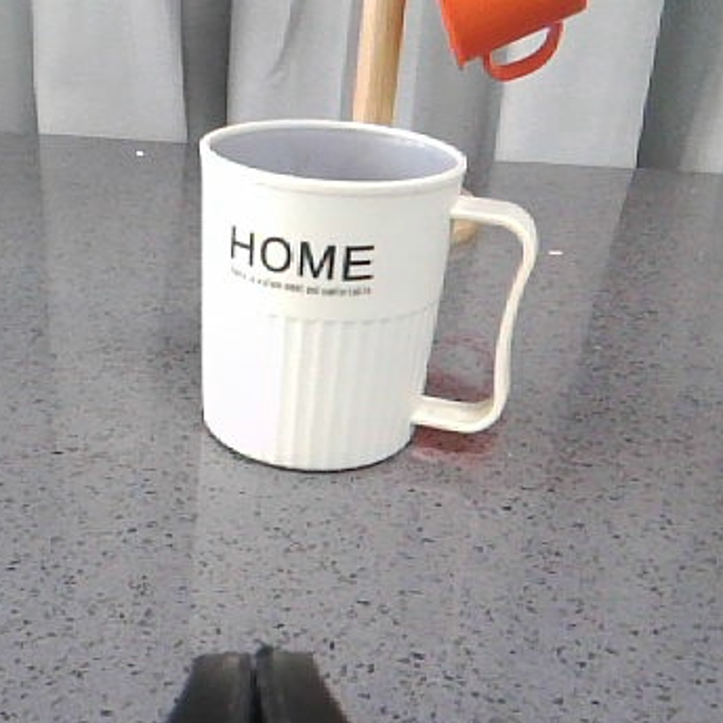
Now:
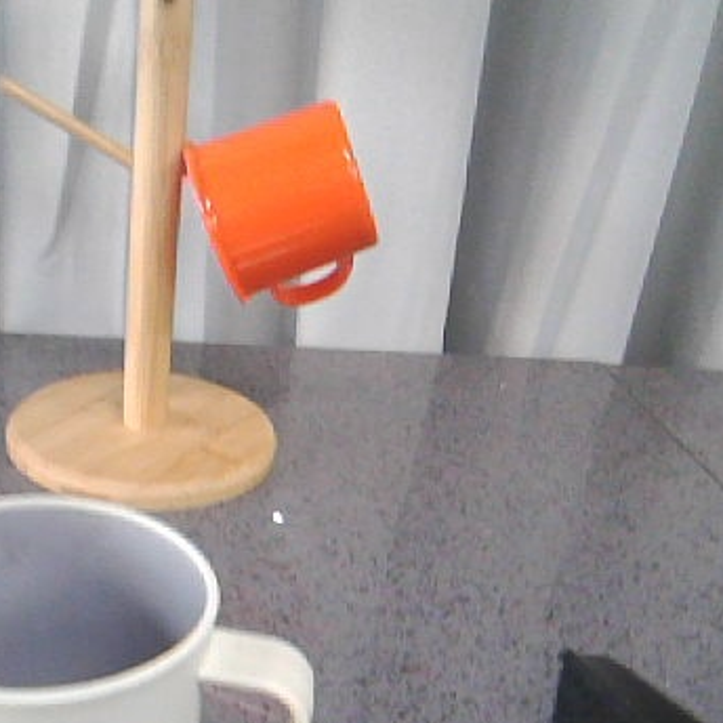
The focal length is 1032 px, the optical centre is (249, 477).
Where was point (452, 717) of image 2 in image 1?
[640, 373]
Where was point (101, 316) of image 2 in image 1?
hidden
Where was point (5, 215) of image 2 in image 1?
[240, 36]
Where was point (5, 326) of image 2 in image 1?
hidden
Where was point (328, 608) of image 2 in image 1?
[530, 311]
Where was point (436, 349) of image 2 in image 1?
[629, 165]
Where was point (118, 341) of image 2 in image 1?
hidden
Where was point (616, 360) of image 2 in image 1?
out of view
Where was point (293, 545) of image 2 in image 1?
[497, 275]
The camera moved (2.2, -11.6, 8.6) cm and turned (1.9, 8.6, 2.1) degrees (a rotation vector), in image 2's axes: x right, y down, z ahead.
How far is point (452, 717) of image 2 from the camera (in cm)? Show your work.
Match in image 1: (640, 373)
Lens distortion: small
Corrected for the turn = (640, 373) rotated by (-1.9, -8.6, -2.1) degrees = (467, 400)
Disparity in y = 400 - 717 = -317 px
Pixels from centre = 400 - 477 = -77 px
Depth = (focal length * move down - pixels from centre * move ahead) / disparity = (1032 * (-11.6) - (-77) * 8.6) / (-317) = (-11971.2 - (-662.2)) / (-317) = -11309 / (-317) = 35.7 cm
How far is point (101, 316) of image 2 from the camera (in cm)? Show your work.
Match in image 1: hidden, so can't triangulate
Depth ~ 63.5 cm
